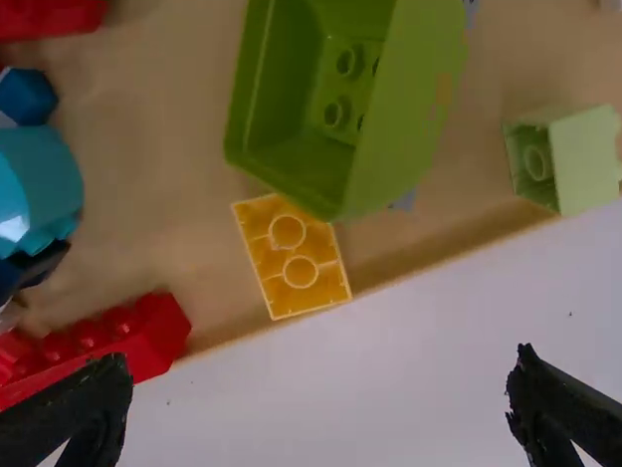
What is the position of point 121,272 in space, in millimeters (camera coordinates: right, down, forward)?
(-83, 17, 171)

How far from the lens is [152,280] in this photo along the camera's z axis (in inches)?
6.76

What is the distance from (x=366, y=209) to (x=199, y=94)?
0.088 m

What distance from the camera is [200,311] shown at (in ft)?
0.578

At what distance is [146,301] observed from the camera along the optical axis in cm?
16.9

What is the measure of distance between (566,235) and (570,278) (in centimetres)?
2.1

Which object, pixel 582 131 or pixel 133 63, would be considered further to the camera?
pixel 133 63

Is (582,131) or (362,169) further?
(582,131)

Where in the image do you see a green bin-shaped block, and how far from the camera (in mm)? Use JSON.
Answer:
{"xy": [408, 113], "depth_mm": 96}

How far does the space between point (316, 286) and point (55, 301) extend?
122 millimetres

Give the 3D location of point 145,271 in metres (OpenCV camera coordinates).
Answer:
(-0.072, 0.017, 0.171)

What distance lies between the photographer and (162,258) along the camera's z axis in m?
0.168

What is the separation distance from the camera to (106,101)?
0.486 feet

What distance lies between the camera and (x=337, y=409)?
0.197m

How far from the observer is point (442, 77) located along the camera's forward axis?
0.100m

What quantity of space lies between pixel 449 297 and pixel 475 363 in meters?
0.040

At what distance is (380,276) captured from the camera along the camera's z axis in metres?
0.164
